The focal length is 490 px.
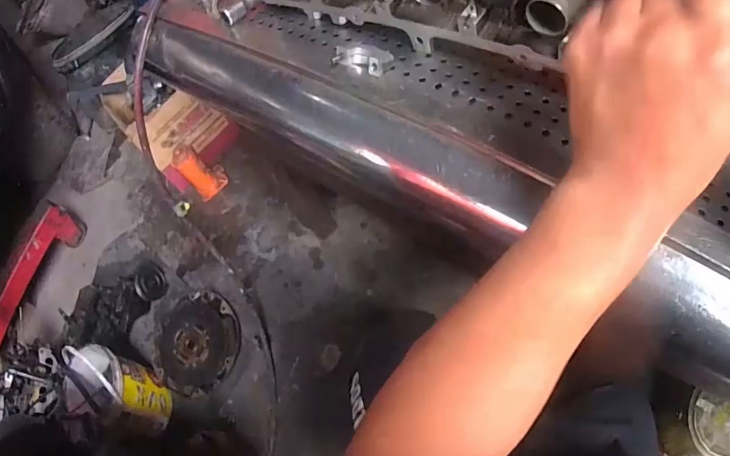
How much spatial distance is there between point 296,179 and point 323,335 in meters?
0.313

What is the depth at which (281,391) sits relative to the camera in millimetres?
945

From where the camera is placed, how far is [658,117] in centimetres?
17.2

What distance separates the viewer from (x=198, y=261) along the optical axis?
1154 millimetres

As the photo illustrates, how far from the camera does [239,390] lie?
3.140 ft

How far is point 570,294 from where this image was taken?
0.710 feet

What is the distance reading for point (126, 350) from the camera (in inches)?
42.08

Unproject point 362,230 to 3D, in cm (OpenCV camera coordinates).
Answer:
(-0.5, 0.6, 108.9)

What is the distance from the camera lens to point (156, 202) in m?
1.305

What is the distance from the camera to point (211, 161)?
1.272 m

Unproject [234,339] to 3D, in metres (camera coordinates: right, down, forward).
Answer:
(-0.285, 0.228, 1.001)

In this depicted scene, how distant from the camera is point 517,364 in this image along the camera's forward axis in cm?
23.1

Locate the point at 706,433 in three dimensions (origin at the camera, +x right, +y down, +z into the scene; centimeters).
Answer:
(49.0, 31.3, 55.0)

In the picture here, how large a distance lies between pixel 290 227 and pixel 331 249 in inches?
4.54
